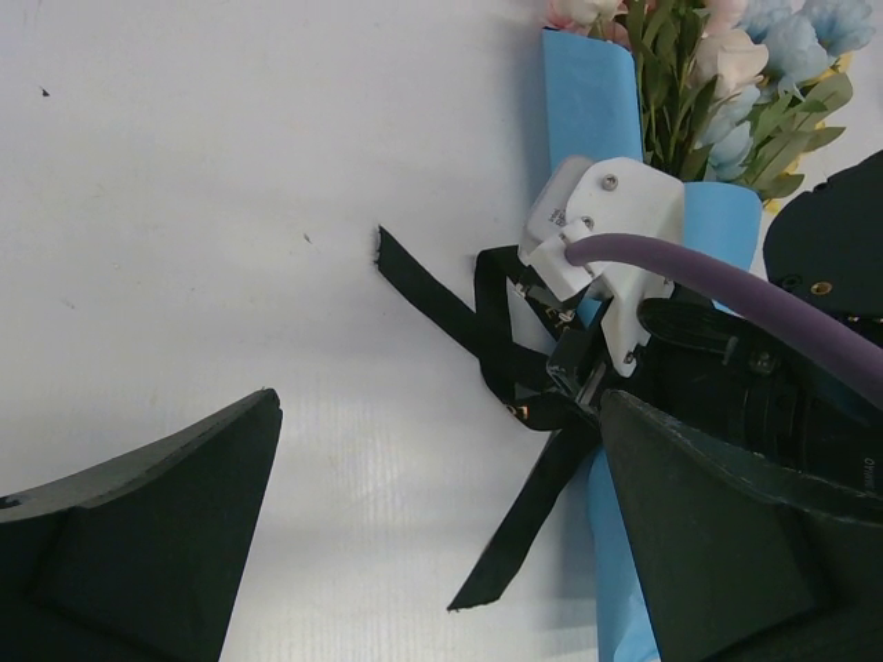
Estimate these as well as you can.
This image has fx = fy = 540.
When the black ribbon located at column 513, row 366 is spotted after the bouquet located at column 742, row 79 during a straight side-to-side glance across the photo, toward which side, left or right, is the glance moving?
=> Left.
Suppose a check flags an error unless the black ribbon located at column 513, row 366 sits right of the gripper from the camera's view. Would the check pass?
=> Yes.
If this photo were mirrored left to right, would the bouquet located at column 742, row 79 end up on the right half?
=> No.
